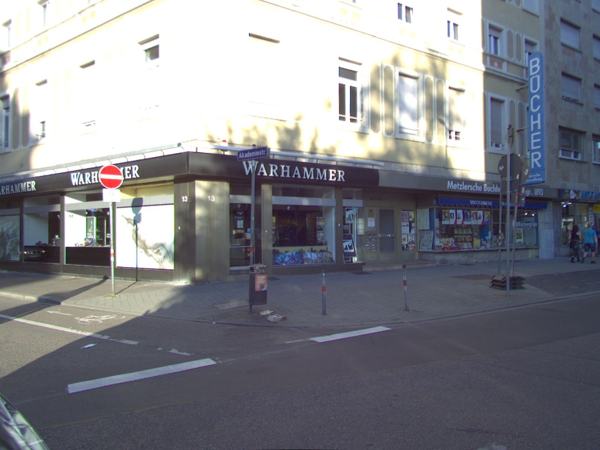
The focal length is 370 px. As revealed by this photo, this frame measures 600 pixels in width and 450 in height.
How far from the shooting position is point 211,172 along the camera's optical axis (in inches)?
407

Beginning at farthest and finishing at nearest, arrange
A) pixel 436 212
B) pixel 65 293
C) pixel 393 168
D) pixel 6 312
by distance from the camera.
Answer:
pixel 436 212 > pixel 393 168 > pixel 65 293 > pixel 6 312

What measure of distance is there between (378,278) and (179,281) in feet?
20.3

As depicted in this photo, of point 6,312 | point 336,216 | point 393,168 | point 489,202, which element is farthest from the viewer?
point 489,202

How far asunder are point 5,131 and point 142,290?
12884 millimetres

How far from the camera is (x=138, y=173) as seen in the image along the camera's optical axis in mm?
10866

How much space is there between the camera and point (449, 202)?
1536 centimetres

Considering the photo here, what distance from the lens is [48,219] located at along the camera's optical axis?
1657cm

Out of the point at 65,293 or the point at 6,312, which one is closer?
the point at 6,312

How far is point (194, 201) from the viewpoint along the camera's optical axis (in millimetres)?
10644

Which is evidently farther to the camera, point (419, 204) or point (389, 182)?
point (419, 204)

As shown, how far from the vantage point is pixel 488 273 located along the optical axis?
531 inches

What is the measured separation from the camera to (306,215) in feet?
55.1

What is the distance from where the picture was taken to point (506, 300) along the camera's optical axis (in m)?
8.64

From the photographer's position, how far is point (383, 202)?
1515cm

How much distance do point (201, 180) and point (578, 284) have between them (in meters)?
11.5

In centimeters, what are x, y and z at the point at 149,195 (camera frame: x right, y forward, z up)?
(-510, 1272, 98)

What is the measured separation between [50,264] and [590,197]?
26070mm

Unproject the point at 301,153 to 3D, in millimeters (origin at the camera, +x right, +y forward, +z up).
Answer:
(45, 12307, 2284)

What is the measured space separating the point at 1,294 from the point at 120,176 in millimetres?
5041

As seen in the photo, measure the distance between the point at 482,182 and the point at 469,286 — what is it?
7302mm

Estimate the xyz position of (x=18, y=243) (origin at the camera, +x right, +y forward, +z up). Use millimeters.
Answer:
(-11920, 15945, -754)

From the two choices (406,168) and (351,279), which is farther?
(406,168)
